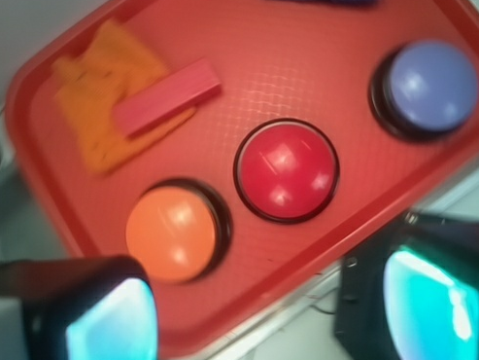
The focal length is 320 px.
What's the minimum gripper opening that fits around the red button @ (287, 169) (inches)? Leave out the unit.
3.2
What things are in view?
Red tray, three domed buttons, cloth, red block, dark blue object, gripper fingers
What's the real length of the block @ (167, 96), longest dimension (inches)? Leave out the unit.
3.8
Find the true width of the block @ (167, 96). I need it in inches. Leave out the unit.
1.2
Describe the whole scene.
A red tray holds three round domed buttons with dark bases, one orange, one red and one blue. A red block rests on a crumpled orange cloth, and part of a dark blue object shows at the top edge. The gripper's dark fingers with glowing blue-green pads reach in from the bottom corners.
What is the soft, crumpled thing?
An orange cloth
